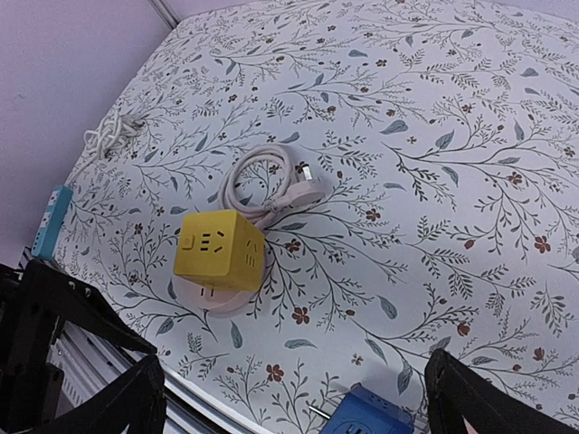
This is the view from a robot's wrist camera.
**Question:** Along the gripper's pointing direction, how far is the fingertip plane from the yellow cube? In centimeters, please.
**Answer:** 15.0

